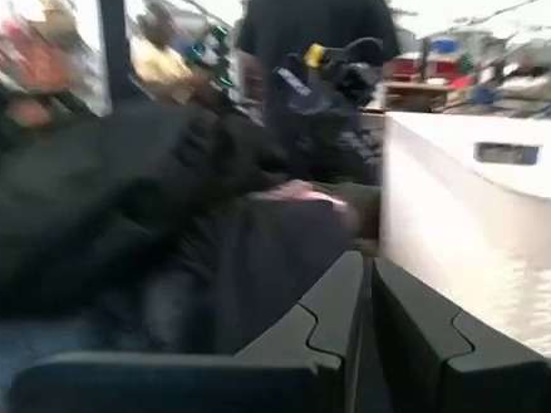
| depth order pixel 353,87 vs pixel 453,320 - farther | Pixel 353,87. |
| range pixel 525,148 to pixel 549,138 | 3 cm. |
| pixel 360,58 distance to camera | 62 cm. |
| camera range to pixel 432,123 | 45 cm. |
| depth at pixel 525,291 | 14 cm. |
